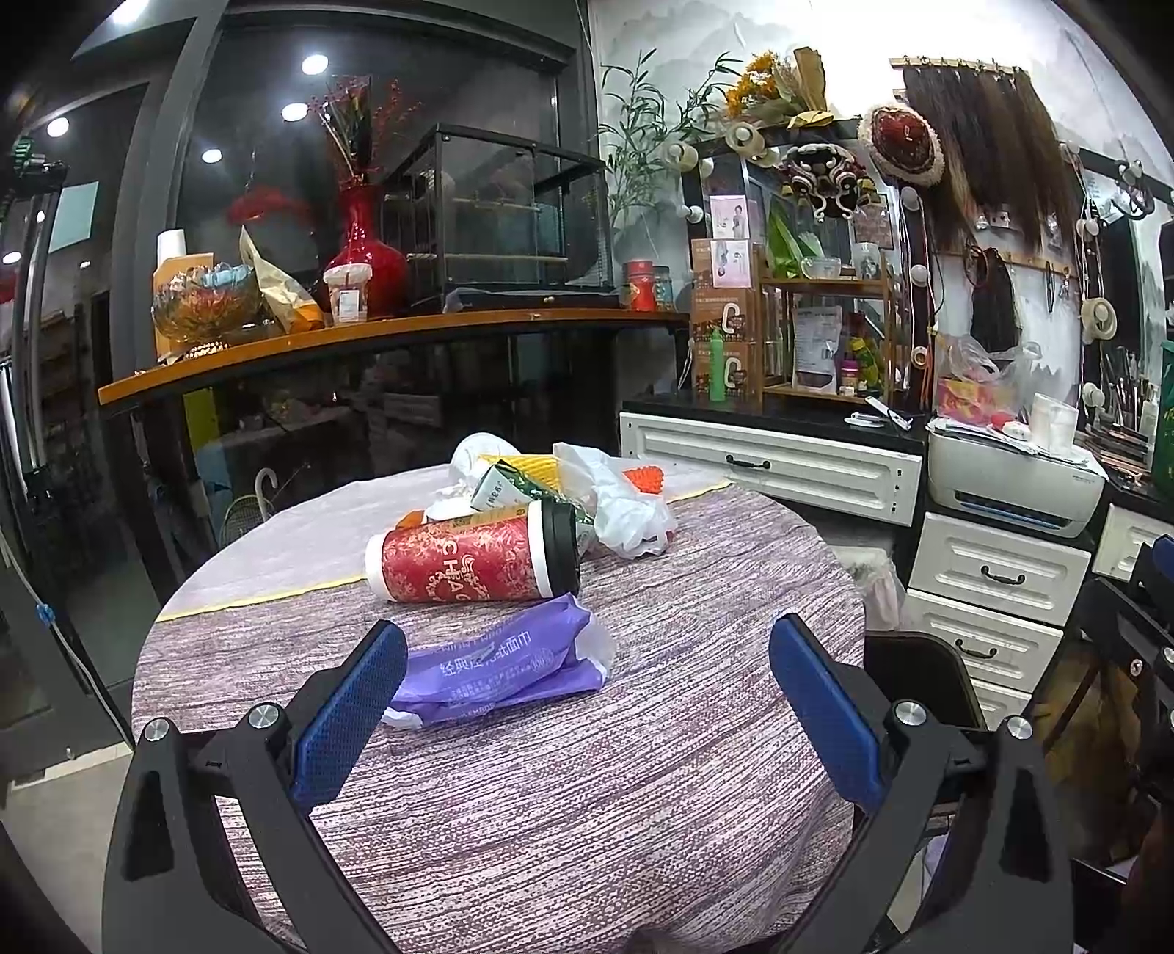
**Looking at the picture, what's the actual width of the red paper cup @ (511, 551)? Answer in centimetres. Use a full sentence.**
The physical width of the red paper cup @ (511, 551) comes out to 6.9 cm.

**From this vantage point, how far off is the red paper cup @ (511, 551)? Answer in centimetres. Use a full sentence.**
From where the picture was taken, the red paper cup @ (511, 551) is about 33.7 cm away.

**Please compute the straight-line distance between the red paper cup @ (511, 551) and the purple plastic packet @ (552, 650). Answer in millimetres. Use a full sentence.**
The vector from the red paper cup @ (511, 551) to the purple plastic packet @ (552, 650) has a length of 107 mm.

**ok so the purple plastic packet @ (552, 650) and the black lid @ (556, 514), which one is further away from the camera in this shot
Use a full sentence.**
From the camera's viewpoint, the farther of the purple plastic packet @ (552, 650) and the black lid @ (556, 514) is the black lid.

